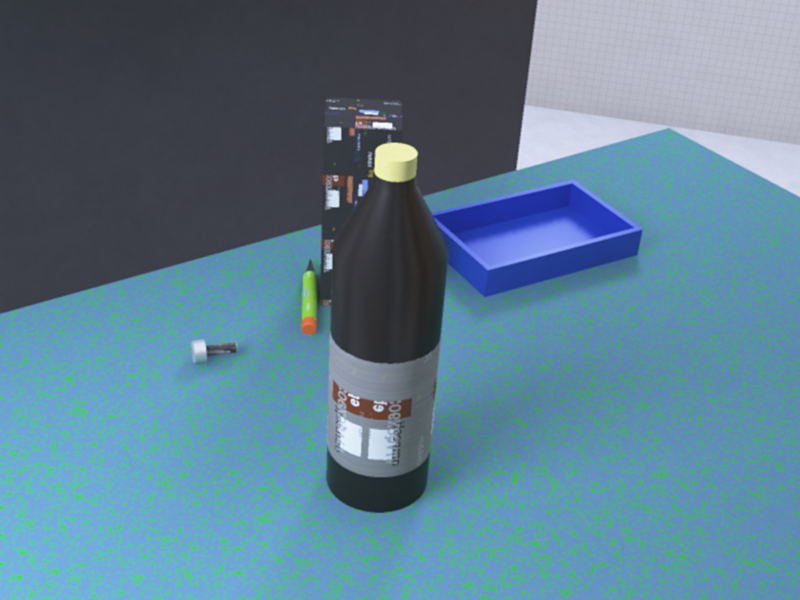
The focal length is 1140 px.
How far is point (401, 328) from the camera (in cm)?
84.8
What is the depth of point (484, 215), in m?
1.35
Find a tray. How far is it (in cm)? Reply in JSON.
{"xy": [534, 233], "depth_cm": 135.1}
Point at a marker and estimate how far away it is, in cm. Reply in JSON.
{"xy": [309, 301], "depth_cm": 118.1}
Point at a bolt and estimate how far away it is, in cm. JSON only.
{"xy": [210, 350], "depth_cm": 110.3}
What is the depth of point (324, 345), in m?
1.14
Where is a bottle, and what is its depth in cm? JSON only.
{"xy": [385, 340], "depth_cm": 85.3}
